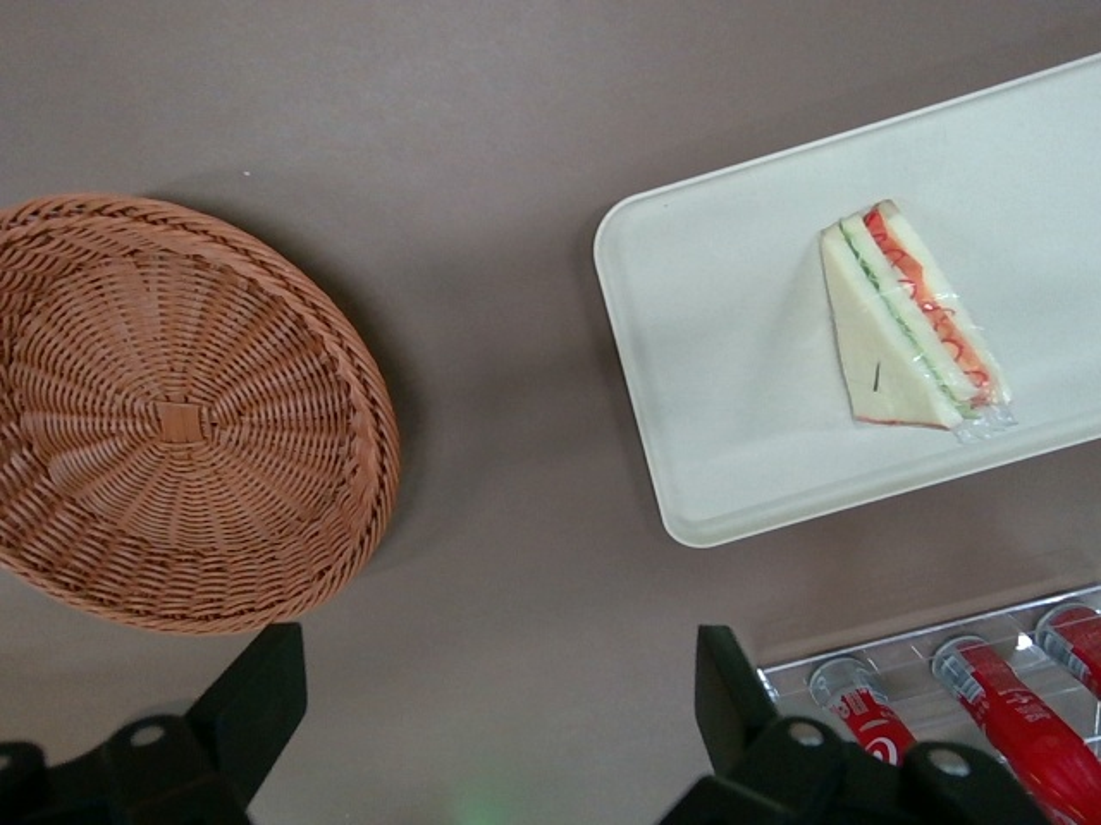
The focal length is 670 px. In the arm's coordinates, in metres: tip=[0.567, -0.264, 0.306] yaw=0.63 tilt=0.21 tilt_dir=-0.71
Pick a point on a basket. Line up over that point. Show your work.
Basket: pixel (174, 421)
Going straight down, the gripper lands at: (511, 335)
Offset right in the image ≈ -0.226 m
Offset up in the image ≈ -0.050 m
Image right, in the arm's axes = (cos(yaw), sin(yaw)) = (cos(0.63), sin(0.63)) = (0.808, 0.589)
Image up, in the arm's axes = (-sin(yaw), cos(yaw)) = (-0.589, 0.808)
Move = offset right · image right + offset up · image up = -0.226 · (0.808, 0.589) + (-0.050) · (-0.589, 0.808) = (-0.153, -0.174) m
New position = tip + move = (0.567, -0.264) + (-0.153, -0.174) = (0.414, -0.438) m
Distance to move = √((-0.153)² + (-0.174)²) = 0.232 m
Lined up before moving (within 0.02 m)? 0.232 ≥ 0.02, so no
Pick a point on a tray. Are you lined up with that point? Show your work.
Tray: pixel (723, 378)
Going straight down, the gripper lands at: (511, 335)
Offset right in the image ≈ 0.147 m
Offset up in the image ≈ -0.034 m
Image right, in the arm's axes = (cos(yaw), sin(yaw)) = (cos(0.63), sin(0.63)) = (0.808, 0.589)
Image up, in the arm's axes = (-sin(yaw), cos(yaw)) = (-0.589, 0.808)
Move = offset right · image right + offset up · image up = 0.147 · (0.808, 0.589) + (-0.034) · (-0.589, 0.808) = (0.139, 0.059) m
New position = tip + move = (0.567, -0.264) + (0.139, 0.059) = (0.706, -0.205) m
Distance to move = √(0.139² + 0.059²) = 0.151 m
Lined up (within 0.02 m)? 0.151 ≥ 0.02, so no
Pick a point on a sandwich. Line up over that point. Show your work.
Sandwich: pixel (909, 323)
Going straight down, the gripper lands at: (511, 335)
Offset right in the image ≈ 0.236 m
Offset up in the image ≈ 0.018 m
Image right, in the arm's axes = (cos(yaw), sin(yaw)) = (cos(0.63), sin(0.63)) = (0.808, 0.589)
Image up, in the arm's axes = (-sin(yaw), cos(yaw)) = (-0.589, 0.808)
Move = offset right · image right + offset up · image up = 0.236 · (0.808, 0.589) + 0.018 · (-0.589, 0.808) = (0.180, 0.154) m
New position = tip + move = (0.567, -0.264) + (0.180, 0.154) = (0.747, -0.110) m
Distance to move = √(0.180² + 0.154²) = 0.237 m
Lined up before moving (within 0.02 m)? 0.237 ≥ 0.02, so no
